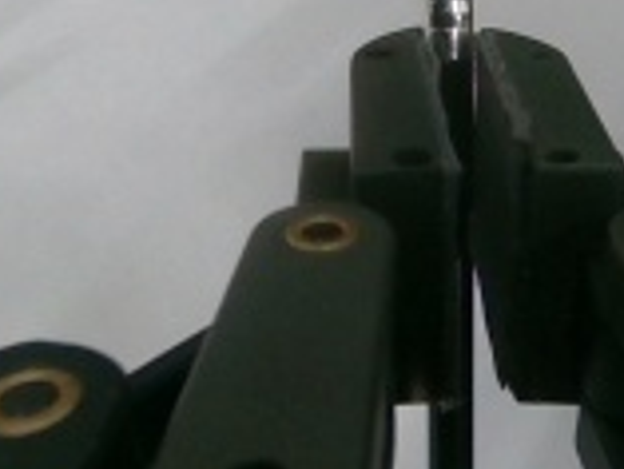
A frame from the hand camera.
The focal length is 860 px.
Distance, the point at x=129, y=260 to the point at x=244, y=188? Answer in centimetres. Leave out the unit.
4.5
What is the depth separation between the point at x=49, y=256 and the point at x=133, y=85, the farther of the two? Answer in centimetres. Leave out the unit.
5.4
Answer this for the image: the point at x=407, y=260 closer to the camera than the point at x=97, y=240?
yes
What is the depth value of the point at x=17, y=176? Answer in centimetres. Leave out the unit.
27.3
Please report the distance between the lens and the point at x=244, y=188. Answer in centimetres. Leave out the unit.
28.0
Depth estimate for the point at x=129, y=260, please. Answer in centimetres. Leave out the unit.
25.6
